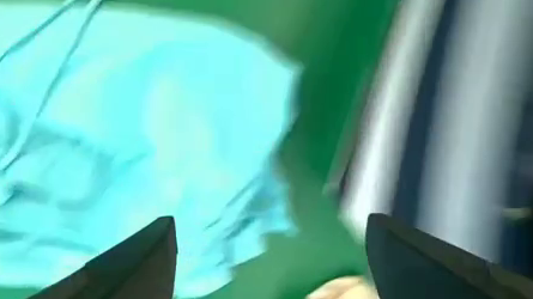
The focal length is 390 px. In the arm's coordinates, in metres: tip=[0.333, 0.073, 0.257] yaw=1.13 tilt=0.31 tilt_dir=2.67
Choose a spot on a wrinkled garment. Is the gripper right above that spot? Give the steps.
Wrinkled garment: at (115, 139)
Spot straight below the gripper: (244, 186)
Gap right in the picture ≈ -0.102 m
Gap up in the picture ≈ 0.037 m
Picture right, in the arm's axes = (cos(yaw), sin(yaw)) = (cos(1.13), sin(1.13)) = (0.427, 0.904)
Picture up, in the arm's axes = (-sin(yaw), cos(yaw)) = (-0.904, 0.427)
Move = gap right × picture right + gap up × picture up = -0.102 × (0.427, 0.904) + 0.037 × (-0.904, 0.427) = (-0.077, -0.076) m
New position = tip + move = (0.333, 0.073) + (-0.077, -0.076) = (0.256, -0.003) m
Distance to move = √((-0.077)² + (-0.076)²) = 0.108 m
Lined up (within 0.02 m)? 0.108 ≥ 0.02, so no
